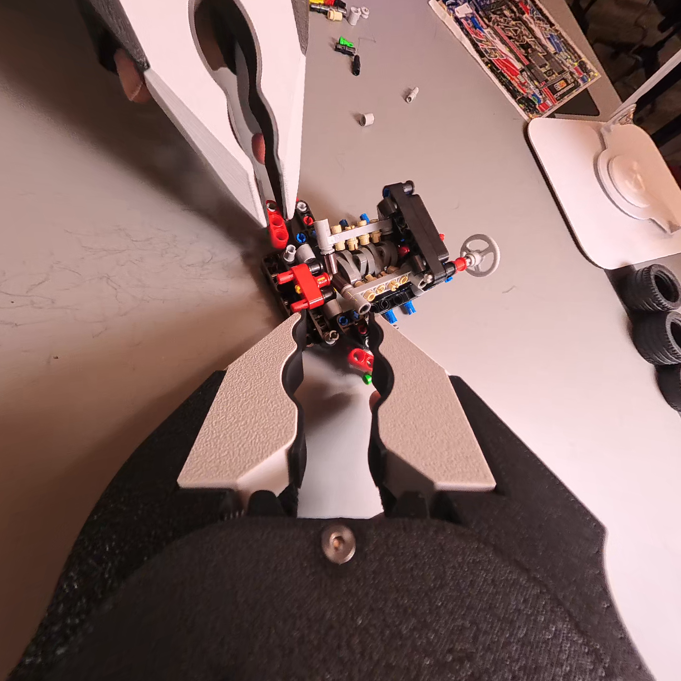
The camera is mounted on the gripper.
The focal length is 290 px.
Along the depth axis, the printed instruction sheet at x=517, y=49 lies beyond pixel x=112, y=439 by 0.194 m.
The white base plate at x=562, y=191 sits 0.271 m from the camera.
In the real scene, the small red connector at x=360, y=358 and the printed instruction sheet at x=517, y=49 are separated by 0.417 m, point to point.
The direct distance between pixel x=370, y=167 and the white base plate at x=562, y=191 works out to 0.196 m.
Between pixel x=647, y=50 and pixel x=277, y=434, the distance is 3.248 m.
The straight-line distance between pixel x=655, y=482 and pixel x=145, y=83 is 0.390 m.
